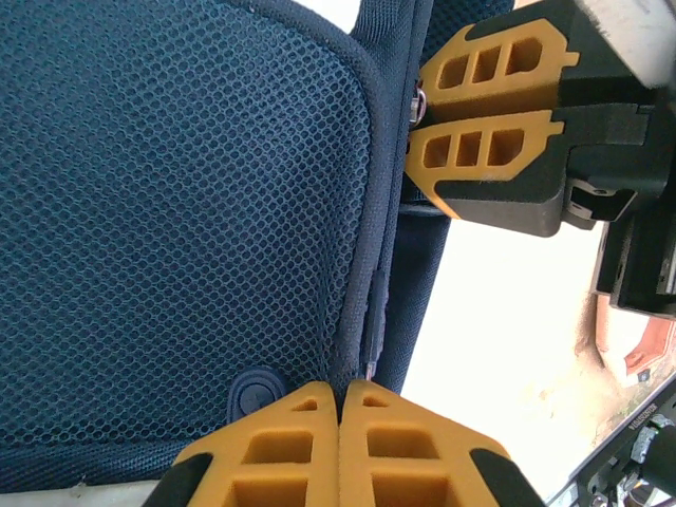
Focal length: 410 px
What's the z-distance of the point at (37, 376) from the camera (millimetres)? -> It's about 110 mm away.
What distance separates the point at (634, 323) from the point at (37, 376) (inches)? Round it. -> That's roughly 15 in.
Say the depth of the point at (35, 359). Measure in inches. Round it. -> Somewhere near 4 in.
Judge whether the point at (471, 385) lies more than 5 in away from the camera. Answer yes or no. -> Yes
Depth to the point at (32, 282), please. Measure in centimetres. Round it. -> Its depth is about 11 cm.
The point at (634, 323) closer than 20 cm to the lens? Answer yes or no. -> No
